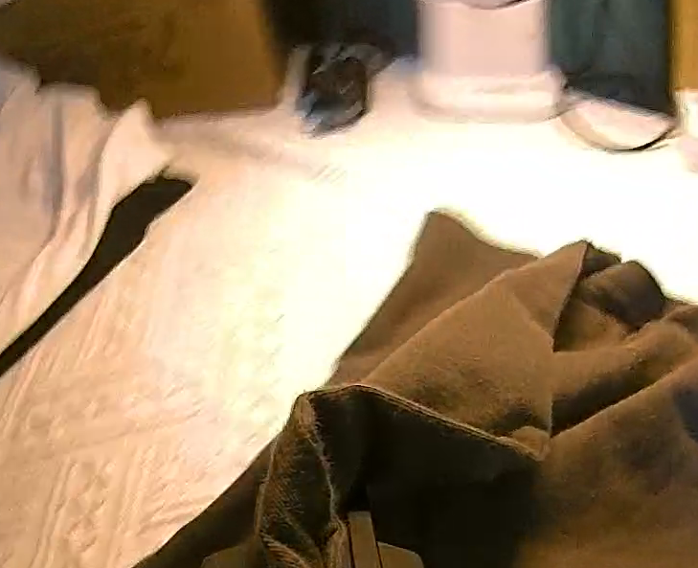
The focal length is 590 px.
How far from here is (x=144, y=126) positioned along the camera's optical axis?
321 mm

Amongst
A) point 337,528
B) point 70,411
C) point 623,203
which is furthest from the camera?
point 623,203

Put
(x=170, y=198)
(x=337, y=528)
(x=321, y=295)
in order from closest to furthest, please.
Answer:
(x=337, y=528)
(x=321, y=295)
(x=170, y=198)

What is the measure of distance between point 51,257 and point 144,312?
64 millimetres

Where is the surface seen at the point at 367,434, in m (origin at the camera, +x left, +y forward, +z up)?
(-0.003, 0.105, -0.027)

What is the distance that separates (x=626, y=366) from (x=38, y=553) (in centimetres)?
20.1

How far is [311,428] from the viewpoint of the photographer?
99 mm

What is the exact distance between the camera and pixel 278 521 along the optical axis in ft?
0.30

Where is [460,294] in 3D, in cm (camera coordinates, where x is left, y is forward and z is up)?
(-4.3, 22.6, -0.4)

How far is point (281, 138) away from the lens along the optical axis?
362 mm

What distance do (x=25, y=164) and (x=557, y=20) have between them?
36.9 centimetres

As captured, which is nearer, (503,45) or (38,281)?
(38,281)

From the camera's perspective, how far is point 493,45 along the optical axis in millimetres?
371

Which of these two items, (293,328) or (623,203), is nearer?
(293,328)

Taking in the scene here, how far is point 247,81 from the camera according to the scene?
1.284 ft

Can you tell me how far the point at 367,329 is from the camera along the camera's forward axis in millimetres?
219

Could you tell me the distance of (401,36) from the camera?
444 millimetres

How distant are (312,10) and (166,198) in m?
0.24

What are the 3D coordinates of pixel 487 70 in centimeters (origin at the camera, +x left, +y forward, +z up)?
(-9.7, 38.3, 14.8)

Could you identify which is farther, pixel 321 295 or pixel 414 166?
pixel 414 166

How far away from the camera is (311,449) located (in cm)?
9.7

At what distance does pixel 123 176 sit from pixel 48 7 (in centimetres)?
16.2

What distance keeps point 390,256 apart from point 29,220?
0.21m
